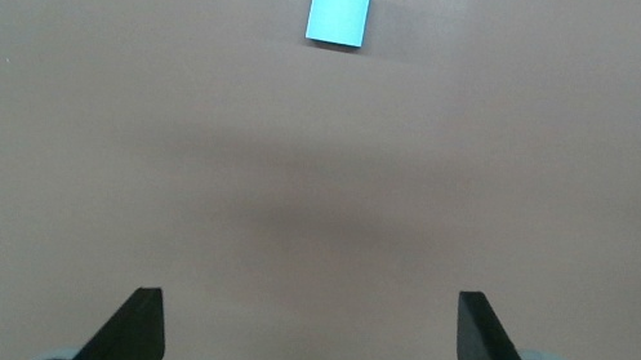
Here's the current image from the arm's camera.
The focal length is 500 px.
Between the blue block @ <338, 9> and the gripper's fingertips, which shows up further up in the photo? The blue block @ <338, 9>.
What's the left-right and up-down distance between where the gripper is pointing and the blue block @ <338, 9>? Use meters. Right 0.003 m; up 0.141 m.
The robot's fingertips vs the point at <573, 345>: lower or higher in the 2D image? Higher.
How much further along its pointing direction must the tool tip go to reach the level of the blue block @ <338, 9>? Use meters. Roughly 0.414 m.
